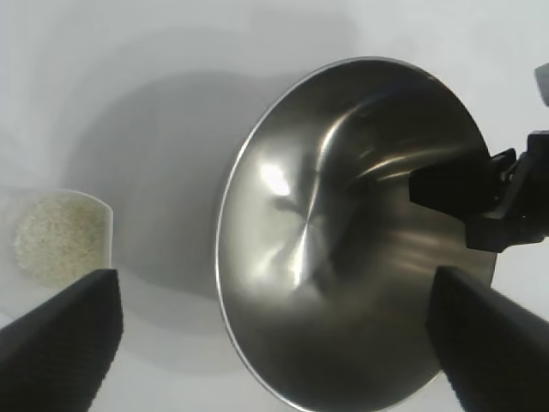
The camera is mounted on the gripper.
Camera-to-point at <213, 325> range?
About 13.5 inches
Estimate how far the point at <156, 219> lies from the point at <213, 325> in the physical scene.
About 3.7 inches
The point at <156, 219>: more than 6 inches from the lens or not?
Yes
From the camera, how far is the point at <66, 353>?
About 3.7 inches
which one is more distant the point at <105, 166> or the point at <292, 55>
The point at <292, 55>
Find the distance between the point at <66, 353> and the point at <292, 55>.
About 12.6 inches
